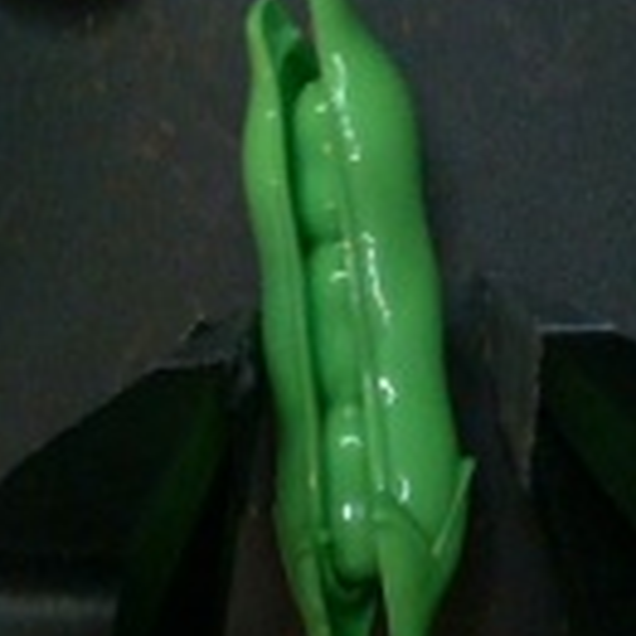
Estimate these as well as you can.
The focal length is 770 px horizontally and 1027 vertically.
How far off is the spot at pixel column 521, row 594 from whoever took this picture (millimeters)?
133 mm
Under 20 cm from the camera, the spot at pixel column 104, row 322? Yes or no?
Yes
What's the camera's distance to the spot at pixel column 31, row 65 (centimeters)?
15.3 cm
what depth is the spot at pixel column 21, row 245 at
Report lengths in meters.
0.153 m
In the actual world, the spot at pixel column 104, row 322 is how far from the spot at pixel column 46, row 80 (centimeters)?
3.9 cm
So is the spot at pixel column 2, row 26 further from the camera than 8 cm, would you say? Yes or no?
Yes
